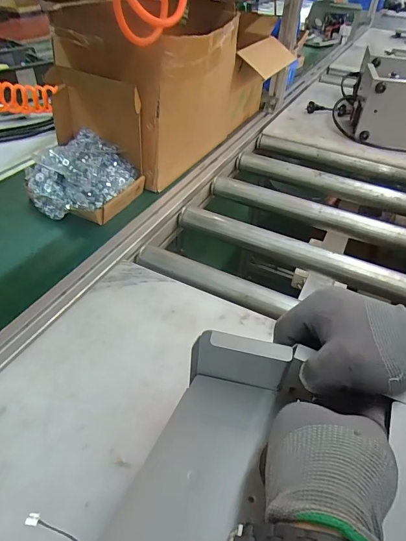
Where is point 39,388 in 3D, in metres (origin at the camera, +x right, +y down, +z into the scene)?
(-0.188, 0.135, 0.423)

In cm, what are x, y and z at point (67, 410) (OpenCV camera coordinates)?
(-15.0, 15.5, 40.7)

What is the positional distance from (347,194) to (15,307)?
74.5cm

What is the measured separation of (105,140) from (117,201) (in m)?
0.135

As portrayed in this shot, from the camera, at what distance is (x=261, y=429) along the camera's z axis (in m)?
0.308

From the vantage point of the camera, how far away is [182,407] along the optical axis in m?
0.320

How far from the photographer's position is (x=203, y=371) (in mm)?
344

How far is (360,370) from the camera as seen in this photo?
0.248m

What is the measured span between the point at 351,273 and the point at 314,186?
1.078 feet

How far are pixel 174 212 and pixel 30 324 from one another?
0.345 metres

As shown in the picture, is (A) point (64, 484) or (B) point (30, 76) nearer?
(A) point (64, 484)

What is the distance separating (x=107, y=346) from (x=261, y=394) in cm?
22.1

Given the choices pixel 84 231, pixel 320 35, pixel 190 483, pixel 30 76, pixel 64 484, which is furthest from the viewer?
pixel 320 35

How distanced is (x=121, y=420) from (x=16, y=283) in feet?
0.888

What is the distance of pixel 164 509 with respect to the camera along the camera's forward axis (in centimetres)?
26.7

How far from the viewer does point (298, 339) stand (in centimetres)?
29.6

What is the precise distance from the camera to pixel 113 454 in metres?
0.373

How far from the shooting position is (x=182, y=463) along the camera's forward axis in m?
0.289

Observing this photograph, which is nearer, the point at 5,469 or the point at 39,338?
the point at 5,469

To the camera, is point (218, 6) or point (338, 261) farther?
point (218, 6)

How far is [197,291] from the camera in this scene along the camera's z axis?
551 millimetres

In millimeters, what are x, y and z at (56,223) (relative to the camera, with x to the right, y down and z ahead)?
(-255, -82, 641)

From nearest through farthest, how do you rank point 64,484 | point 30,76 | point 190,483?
point 190,483, point 64,484, point 30,76
